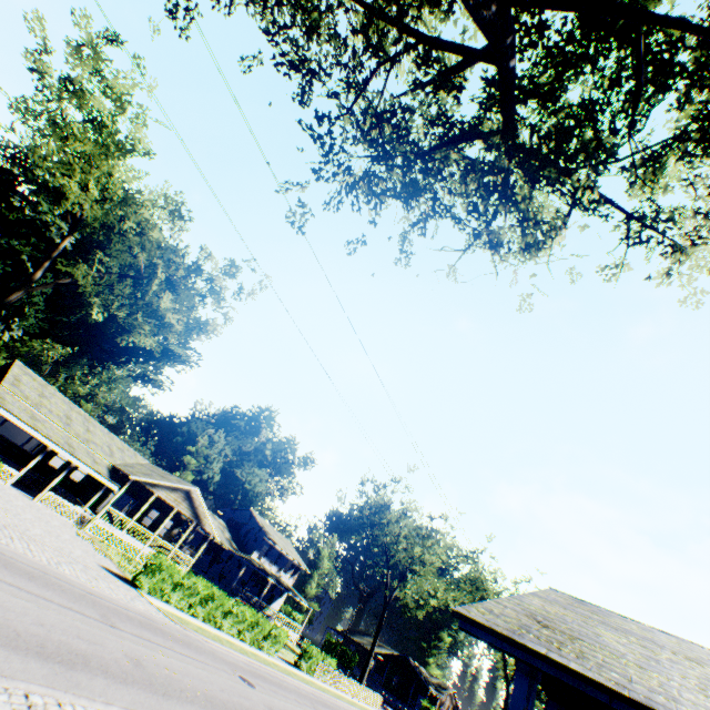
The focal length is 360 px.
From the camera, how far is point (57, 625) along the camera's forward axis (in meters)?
10.3

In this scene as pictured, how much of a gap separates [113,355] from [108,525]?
142 ft

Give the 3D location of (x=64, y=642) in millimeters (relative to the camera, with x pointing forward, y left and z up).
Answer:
(9609, 7853, -7793)

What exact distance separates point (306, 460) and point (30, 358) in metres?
65.1

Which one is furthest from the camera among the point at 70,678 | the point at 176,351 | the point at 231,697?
the point at 176,351

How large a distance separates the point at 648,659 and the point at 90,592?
18702mm

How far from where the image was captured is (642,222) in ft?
32.1

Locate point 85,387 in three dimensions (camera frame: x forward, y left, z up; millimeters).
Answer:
(78188, 59251, -7208)

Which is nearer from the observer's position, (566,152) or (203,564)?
(566,152)

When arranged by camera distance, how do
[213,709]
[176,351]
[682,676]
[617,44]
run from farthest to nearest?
[176,351], [213,709], [617,44], [682,676]

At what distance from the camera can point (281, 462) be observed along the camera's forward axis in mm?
70688

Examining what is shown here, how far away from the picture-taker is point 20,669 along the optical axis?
7445 mm

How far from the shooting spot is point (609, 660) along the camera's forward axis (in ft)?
12.6

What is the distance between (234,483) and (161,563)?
49475 mm

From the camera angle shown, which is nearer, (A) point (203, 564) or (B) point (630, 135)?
(B) point (630, 135)

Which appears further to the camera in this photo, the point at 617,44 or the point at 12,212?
the point at 12,212

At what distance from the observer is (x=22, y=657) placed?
788 centimetres

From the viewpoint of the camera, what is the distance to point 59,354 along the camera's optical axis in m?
73.8

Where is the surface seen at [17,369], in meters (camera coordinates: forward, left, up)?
(29.06, 27.65, -1.23)

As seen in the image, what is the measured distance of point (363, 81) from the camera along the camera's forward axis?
7.66 metres

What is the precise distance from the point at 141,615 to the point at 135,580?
16.3ft

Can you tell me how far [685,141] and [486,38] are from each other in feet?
18.3

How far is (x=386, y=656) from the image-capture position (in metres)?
61.4
